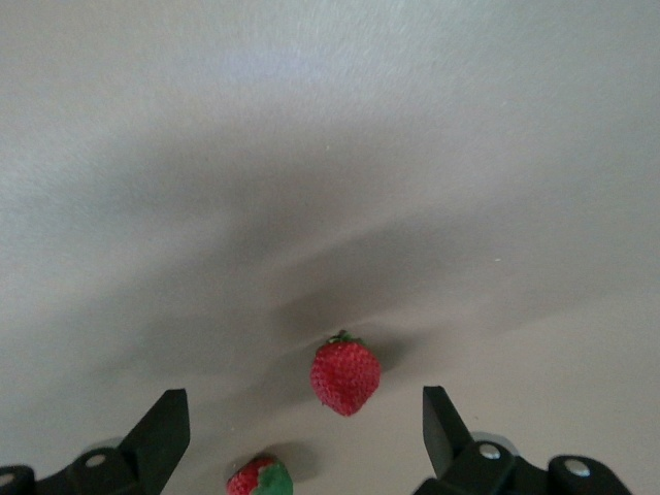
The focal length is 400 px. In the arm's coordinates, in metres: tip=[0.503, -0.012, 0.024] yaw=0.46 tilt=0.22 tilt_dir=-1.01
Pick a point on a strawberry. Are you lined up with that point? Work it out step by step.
Strawberry: at (344, 375)
Going straight down, the gripper lands at: (308, 343)
Error right in the image ≈ 0.017 m
Error up in the image ≈ -0.006 m
Image right, in the arm's axes = (cos(yaw), sin(yaw)) = (cos(0.46), sin(0.46)) = (0.896, 0.444)
Image up, in the arm's axes = (-sin(yaw), cos(yaw)) = (-0.444, 0.896)
Move = error right × image right + error up × image up = 0.017 × (0.896, 0.444) + (-0.006) × (-0.444, 0.896) = (0.018, 0.002) m
Goal = tip + move = (0.503, -0.012) + (0.018, 0.002) = (0.521, -0.010) m
Length of the move = √(0.018² + 0.002²) = 0.018 m
Lined up (within 0.02 m)? 0.018 < 0.02, so yes
